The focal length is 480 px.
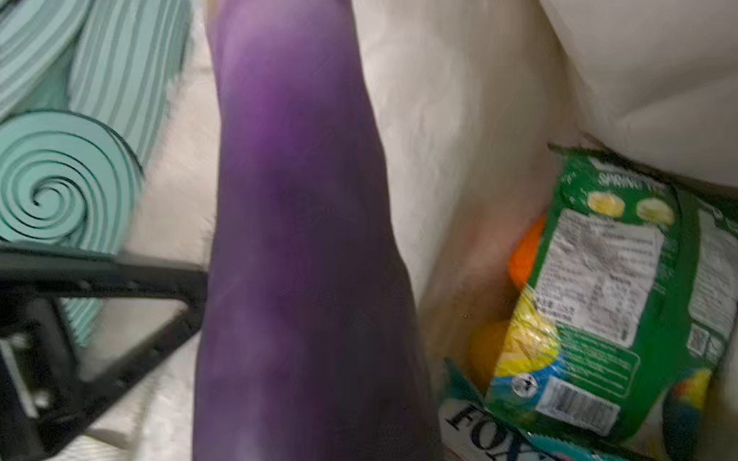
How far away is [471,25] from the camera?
18.8 centimetres

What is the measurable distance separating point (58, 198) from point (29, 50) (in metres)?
0.129

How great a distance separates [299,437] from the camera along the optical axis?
0.068m

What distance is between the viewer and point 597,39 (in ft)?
0.598

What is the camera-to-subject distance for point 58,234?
47.1 cm

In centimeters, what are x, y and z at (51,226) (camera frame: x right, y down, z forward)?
(-32.4, -0.3, 46.4)

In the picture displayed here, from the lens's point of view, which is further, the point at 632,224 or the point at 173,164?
the point at 632,224

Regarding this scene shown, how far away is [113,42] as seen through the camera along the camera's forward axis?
0.450m

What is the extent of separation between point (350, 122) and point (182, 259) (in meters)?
0.113

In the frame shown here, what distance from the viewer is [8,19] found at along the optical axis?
391 millimetres

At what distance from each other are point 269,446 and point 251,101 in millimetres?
56

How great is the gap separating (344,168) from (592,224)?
216mm

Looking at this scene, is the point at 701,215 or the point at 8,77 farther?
the point at 8,77

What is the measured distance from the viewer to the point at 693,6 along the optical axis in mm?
155

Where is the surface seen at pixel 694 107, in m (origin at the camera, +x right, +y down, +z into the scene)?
(0.139, -0.048, 0.225)

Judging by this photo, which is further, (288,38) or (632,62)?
(632,62)

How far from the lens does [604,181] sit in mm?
266

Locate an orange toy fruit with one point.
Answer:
[528,251]
